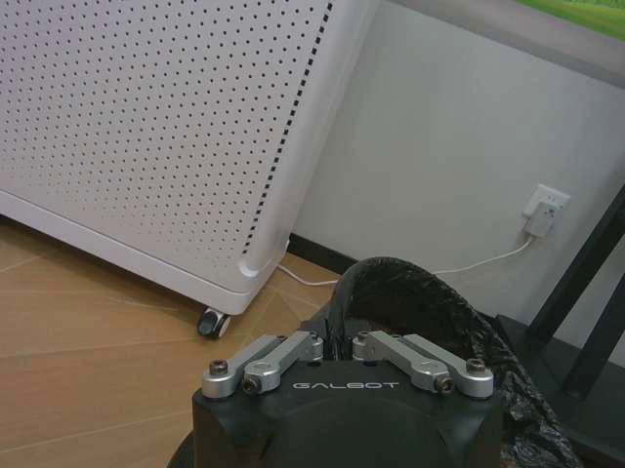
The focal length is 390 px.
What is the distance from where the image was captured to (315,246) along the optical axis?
107.6 cm

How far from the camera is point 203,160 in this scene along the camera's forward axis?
55.2cm

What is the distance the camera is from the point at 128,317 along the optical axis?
1.999 feet

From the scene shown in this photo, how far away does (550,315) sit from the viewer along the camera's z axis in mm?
908

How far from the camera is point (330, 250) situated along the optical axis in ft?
3.52

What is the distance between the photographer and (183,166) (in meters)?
0.56

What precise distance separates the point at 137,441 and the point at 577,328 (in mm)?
1079

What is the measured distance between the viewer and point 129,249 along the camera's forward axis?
614mm

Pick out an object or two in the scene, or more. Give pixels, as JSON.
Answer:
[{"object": "bin", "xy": [410, 292]}]

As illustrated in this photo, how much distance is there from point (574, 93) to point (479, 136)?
220 millimetres

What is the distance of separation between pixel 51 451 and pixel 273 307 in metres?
0.46

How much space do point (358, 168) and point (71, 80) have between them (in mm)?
649

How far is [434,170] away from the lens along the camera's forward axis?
3.177 ft

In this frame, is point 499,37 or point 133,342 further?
point 499,37

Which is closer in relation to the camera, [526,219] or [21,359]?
[21,359]

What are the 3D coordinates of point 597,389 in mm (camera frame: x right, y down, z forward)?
(600, 317, 813)

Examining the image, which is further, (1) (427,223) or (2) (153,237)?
(1) (427,223)

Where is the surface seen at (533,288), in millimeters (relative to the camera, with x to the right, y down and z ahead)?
(578, 126, 1011)
